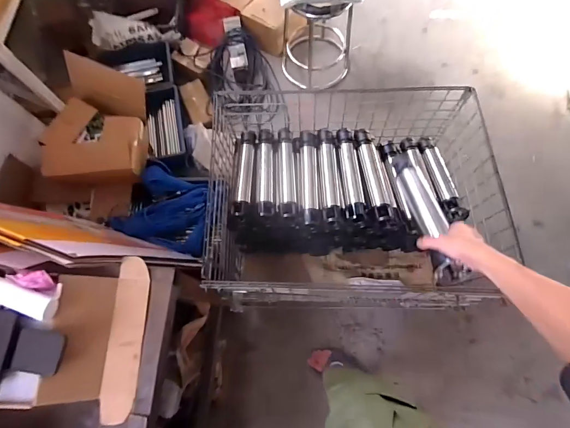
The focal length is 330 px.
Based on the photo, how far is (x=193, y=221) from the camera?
1.479m

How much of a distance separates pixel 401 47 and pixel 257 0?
851mm

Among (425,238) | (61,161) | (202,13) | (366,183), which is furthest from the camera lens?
(202,13)

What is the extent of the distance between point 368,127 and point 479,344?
1.018 meters

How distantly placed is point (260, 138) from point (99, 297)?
73.1 cm

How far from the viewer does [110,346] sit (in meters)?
0.742

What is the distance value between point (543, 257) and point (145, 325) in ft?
5.857

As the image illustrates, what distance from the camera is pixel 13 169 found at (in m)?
1.396

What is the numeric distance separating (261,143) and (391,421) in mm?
909

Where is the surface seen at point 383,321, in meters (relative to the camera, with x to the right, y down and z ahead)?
(0.412, 0.451, 1.382)

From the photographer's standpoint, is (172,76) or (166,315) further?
(172,76)

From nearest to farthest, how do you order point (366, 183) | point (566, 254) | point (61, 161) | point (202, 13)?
point (366, 183)
point (61, 161)
point (566, 254)
point (202, 13)

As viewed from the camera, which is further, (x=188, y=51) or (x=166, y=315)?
(x=188, y=51)

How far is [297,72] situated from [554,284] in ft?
5.586

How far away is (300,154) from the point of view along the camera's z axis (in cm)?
114.5

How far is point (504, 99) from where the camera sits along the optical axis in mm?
1656

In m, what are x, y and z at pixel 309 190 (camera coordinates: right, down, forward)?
(0.082, -0.078, 1.078)

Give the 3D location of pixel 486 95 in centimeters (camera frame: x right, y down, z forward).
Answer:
(102.9, -60.5, 168.0)

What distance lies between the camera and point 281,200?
1067 mm

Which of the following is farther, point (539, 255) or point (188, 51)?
point (188, 51)

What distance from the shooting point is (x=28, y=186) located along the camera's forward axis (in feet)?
4.783

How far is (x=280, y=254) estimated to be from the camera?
1389 mm

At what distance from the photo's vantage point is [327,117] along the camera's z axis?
115.9cm
